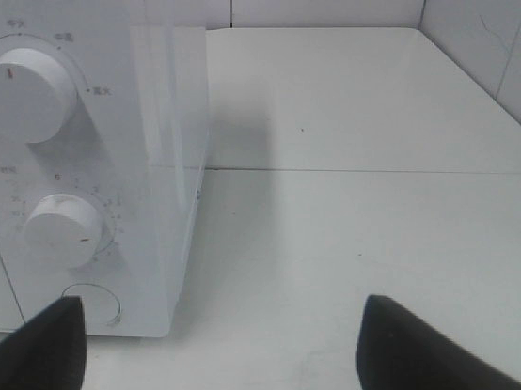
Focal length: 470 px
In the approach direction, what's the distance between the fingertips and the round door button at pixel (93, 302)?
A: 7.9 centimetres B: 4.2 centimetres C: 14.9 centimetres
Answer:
C
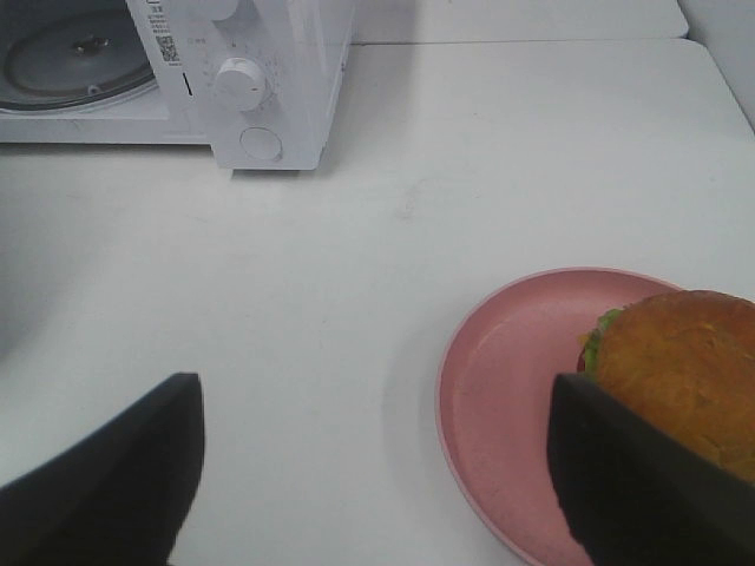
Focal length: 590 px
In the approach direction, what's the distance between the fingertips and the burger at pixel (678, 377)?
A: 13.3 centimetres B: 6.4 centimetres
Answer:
A
